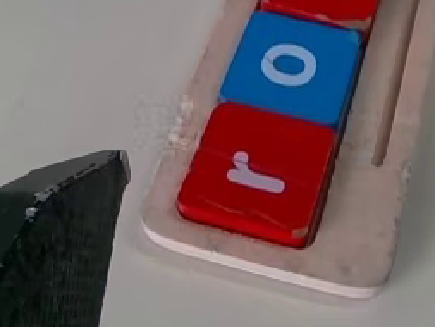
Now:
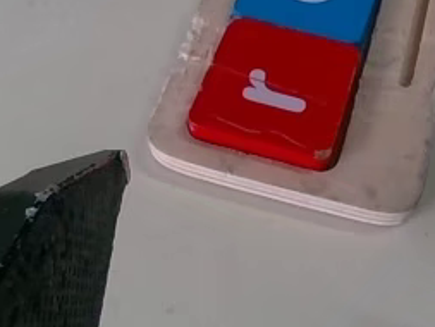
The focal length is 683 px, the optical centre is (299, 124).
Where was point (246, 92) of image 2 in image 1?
[230, 173]
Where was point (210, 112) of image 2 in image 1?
[197, 194]
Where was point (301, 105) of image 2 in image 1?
[280, 186]
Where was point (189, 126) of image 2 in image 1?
[179, 207]
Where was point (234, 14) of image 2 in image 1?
[220, 98]
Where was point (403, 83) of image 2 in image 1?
[375, 163]
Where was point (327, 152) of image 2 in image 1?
[304, 230]
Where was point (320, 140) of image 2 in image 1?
[298, 219]
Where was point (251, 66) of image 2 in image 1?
[235, 148]
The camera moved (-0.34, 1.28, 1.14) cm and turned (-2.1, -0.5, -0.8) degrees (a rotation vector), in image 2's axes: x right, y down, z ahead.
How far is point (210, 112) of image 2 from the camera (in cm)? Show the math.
Same point in image 1: (197, 194)
Lens distortion: small
With the camera's turn undone = (197, 194) rotated by (2.1, 0.5, 0.8) degrees = (203, 167)
Parallax in y = 167 - 112 = 55 px
Pixels from centre = 167 - 124 = 43 px
Depth = (focal length * move down - pixels from centre * move ahead) / parallax = (683 * 1.28 - 43 * 1.14) / 55 = (874.24 - 49.02) / 55 = 825.22 / 55 = 15.0 cm
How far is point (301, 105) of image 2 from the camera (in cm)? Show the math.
Same point in image 1: (280, 186)
Lens distortion: small
With the camera's turn undone = (280, 186) rotated by (2.1, 0.5, 0.8) degrees = (285, 161)
Parallax in y = 161 - 105 = 56 px
Pixels from centre = 161 - 124 = 37 px
Depth = (focal length * move down - pixels from centre * move ahead) / parallax = (683 * 1.28 - 37 * 1.14) / 56 = (874.24 - 42.18) / 56 = 832.06 / 56 = 14.9 cm
